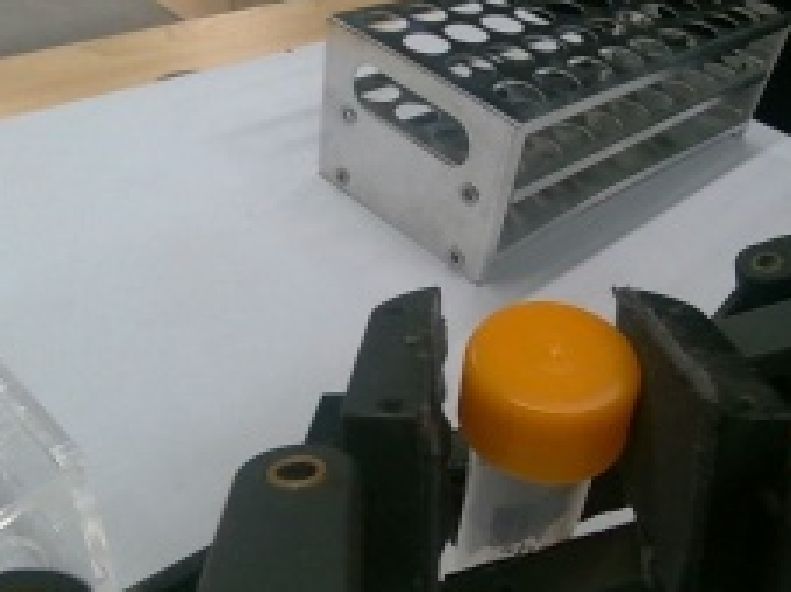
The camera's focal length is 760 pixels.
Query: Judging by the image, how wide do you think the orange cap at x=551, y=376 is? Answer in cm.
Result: 2.1 cm or so.
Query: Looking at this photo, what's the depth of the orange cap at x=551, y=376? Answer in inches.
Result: 3.7 in or so.
